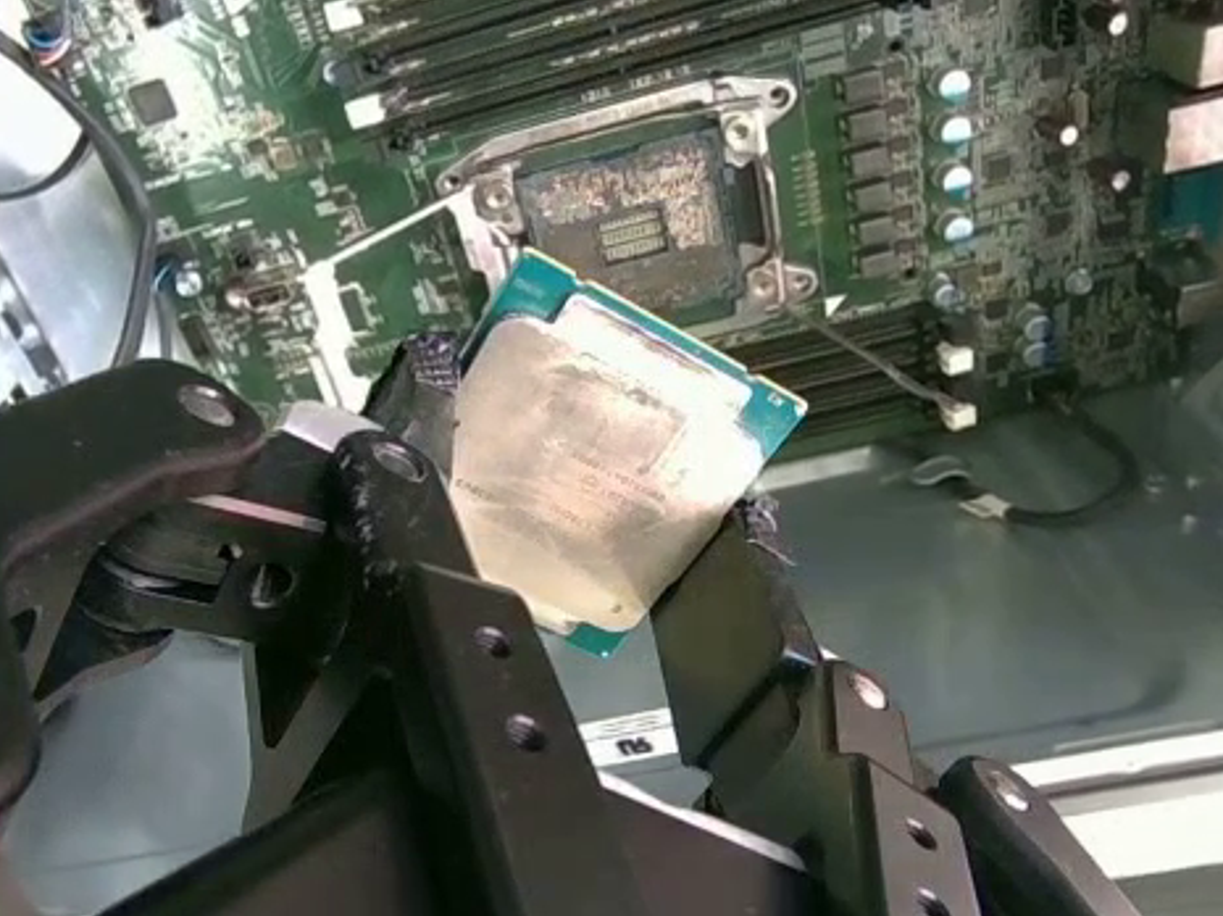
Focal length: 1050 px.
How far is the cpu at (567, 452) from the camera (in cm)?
14.4
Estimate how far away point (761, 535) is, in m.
0.145
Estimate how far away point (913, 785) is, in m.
0.105
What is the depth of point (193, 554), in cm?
10.2
